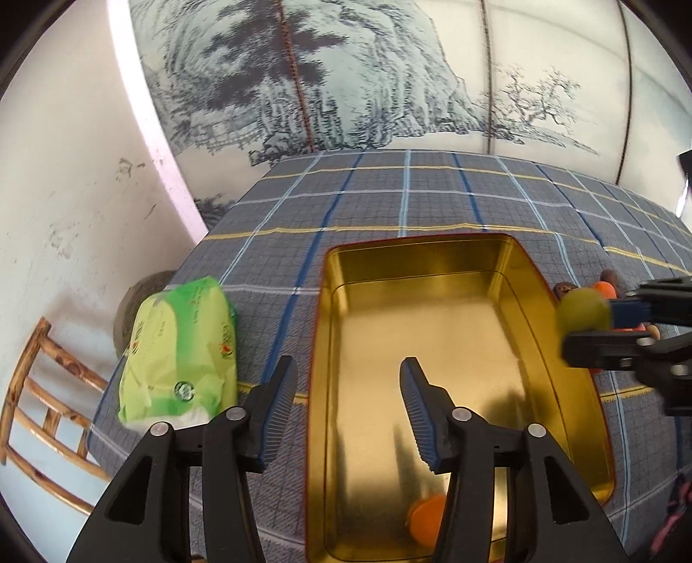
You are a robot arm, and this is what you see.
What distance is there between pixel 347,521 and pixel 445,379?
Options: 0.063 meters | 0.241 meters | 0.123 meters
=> 0.123 meters
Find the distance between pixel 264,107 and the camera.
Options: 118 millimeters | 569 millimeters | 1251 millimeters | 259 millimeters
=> 569 millimeters
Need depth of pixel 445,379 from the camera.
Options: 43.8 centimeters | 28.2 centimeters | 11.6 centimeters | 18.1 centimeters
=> 18.1 centimeters
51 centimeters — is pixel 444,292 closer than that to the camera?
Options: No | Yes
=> Yes
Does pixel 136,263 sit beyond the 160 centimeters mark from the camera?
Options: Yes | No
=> No
